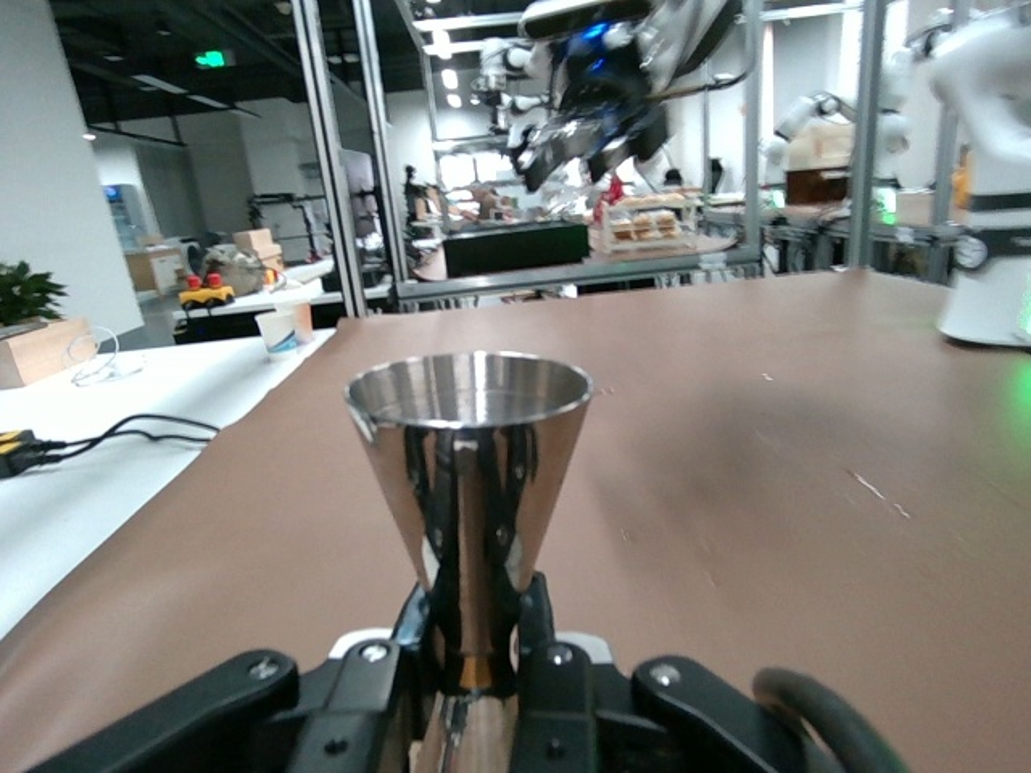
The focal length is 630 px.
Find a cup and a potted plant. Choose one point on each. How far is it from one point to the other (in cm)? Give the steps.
Cup: at (274, 322), depth ≈ 115.3 cm
Potted plant: at (37, 338), depth ≈ 121.7 cm
Gap across the image ≈ 49.5 cm
Depth gap = 121.7 - 115.3 = 6.4 cm
Total distance = √(gap across the image² + depth gap²) = √(49.5² + 6.4²) = 49.9 cm
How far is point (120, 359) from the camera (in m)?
1.296
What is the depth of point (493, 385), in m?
0.143
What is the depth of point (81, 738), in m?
0.322
